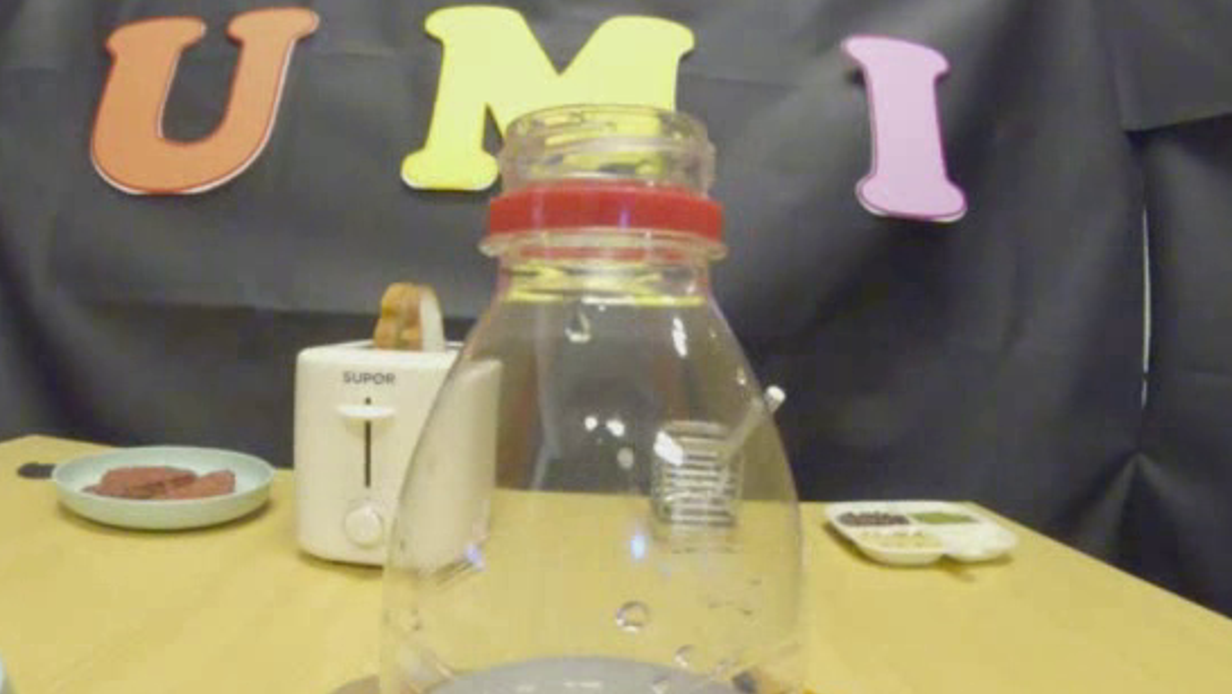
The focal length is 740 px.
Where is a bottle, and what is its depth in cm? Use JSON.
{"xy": [597, 527], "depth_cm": 8.6}
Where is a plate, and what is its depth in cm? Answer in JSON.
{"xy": [125, 512], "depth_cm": 44.4}
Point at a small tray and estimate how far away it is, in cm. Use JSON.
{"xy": [909, 534], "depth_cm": 56.3}
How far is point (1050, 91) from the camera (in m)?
0.865
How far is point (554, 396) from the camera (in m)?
0.089
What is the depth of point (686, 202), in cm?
9.3
